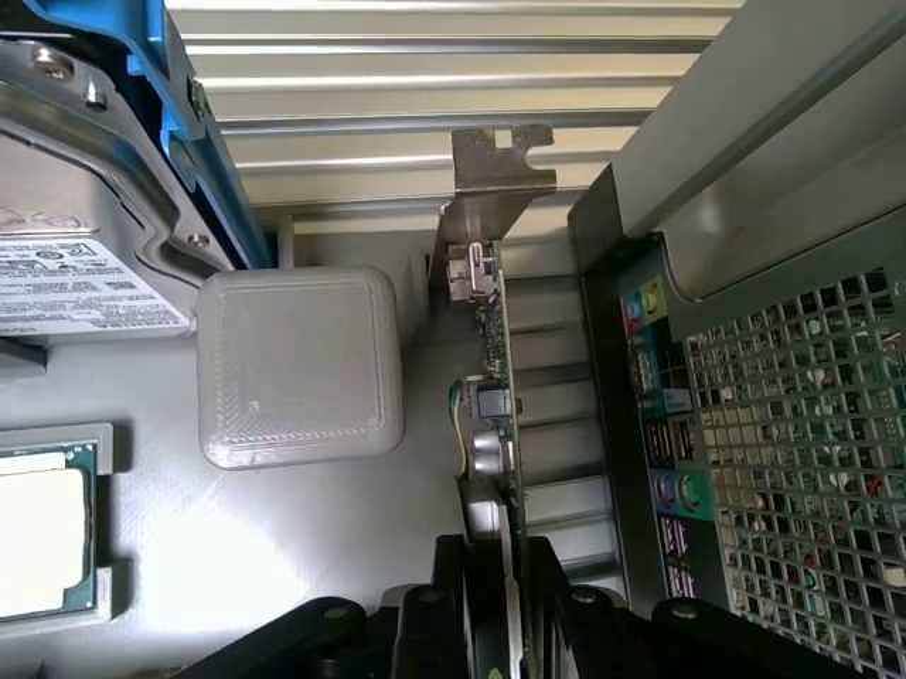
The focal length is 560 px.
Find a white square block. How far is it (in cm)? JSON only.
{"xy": [299, 368], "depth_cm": 7.9}
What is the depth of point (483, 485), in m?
0.137
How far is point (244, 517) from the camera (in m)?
0.202
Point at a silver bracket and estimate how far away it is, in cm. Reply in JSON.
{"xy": [489, 186], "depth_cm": 10.5}
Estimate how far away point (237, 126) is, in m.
0.241
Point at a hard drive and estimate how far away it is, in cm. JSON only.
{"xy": [71, 212], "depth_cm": 10.5}
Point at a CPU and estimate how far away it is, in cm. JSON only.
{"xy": [36, 525], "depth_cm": 17.8}
